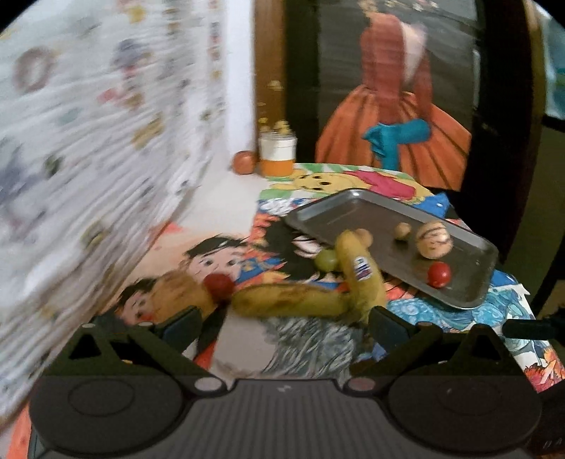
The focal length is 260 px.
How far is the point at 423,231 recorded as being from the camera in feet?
1.00

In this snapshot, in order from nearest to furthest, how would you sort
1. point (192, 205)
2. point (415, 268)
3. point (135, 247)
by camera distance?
point (135, 247), point (415, 268), point (192, 205)

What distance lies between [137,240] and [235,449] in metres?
0.28

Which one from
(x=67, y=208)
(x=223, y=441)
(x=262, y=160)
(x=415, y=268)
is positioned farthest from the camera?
(x=262, y=160)

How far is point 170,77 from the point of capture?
0.27m

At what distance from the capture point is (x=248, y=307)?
22.1cm

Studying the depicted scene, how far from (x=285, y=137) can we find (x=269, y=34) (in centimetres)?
29.9

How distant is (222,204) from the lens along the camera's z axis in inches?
18.43

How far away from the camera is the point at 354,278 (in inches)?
9.67

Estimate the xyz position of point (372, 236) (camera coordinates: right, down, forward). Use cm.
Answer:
(12.8, -1.3, 36.8)

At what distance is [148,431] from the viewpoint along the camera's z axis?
3.7cm

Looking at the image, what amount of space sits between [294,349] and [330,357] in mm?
30

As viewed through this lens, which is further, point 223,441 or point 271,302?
point 271,302

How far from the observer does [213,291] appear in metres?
0.24

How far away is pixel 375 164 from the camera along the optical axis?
871 millimetres

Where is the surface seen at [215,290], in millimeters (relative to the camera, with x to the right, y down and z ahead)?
(-64, 42, 237)

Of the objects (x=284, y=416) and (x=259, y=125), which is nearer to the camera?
(x=284, y=416)

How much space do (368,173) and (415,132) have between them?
36.9cm

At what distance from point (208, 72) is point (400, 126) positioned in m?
0.69

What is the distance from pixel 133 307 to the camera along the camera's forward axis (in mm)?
231

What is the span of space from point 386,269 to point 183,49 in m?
0.40

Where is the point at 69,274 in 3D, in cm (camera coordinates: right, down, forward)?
(-16.8, 2.3, 15.2)

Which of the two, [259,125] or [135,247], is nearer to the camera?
[135,247]
